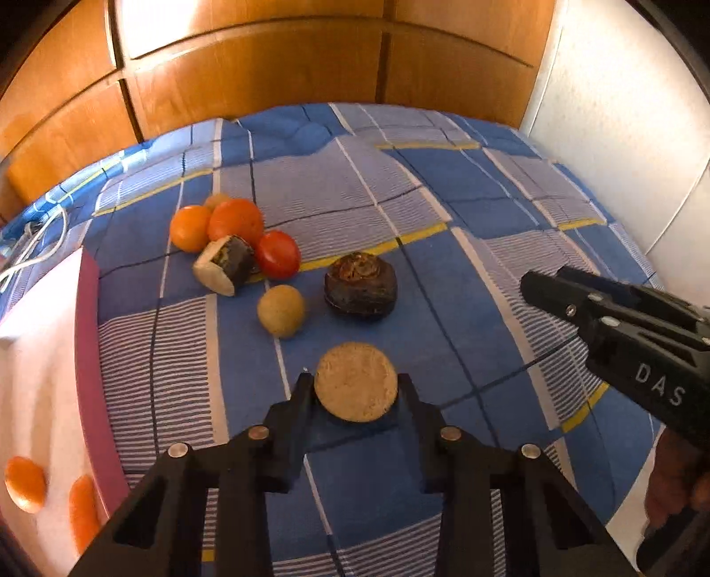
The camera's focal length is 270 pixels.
The distance from the camera to the spot at pixel [506, 351] is 142 mm.
The distance from the spot at pixel [446, 203] to the spot at pixel [414, 126] is 174 mm.
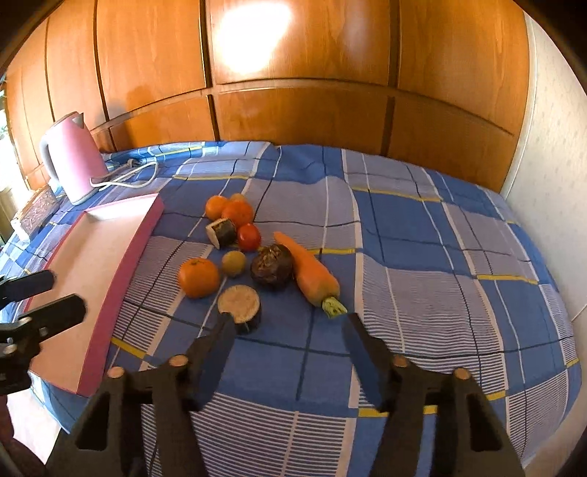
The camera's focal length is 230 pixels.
The distance from the camera to the spot at pixel [328, 416] is 130 mm.
The distance from the spot at pixel [328, 416] to the spot at pixel [360, 224] is 204 mm.
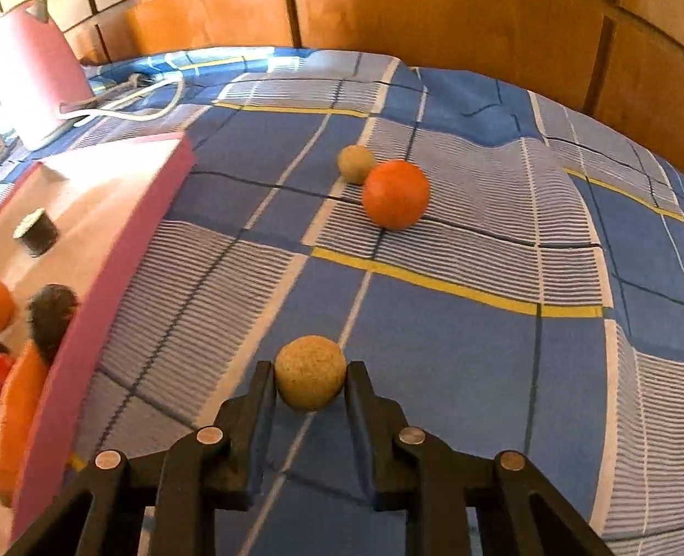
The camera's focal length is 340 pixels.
The distance from the camera to the spot at pixel [286, 5] is 326 mm.
The distance from the spot at pixel [277, 273] to the spot at pixel [336, 202] is 64 mm.
